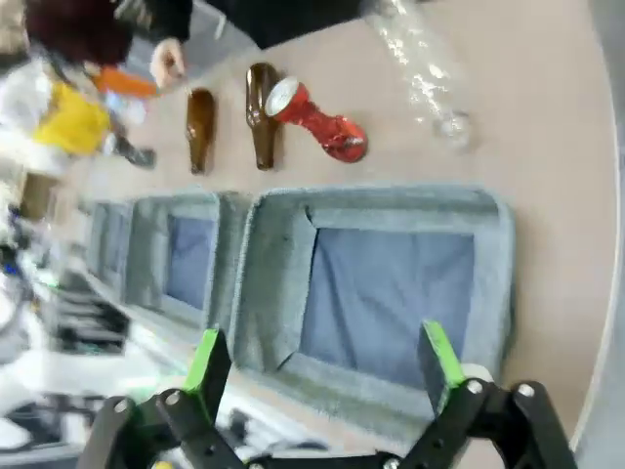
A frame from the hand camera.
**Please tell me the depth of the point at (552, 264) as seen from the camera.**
about 0.28 metres

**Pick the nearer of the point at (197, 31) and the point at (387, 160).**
the point at (387, 160)

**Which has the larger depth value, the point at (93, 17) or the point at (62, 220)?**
the point at (62, 220)

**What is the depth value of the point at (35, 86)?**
about 1.62 metres

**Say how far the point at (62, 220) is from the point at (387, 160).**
about 2.18 metres

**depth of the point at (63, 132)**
about 1.73 metres

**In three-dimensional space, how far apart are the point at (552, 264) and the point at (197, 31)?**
about 3.65 metres

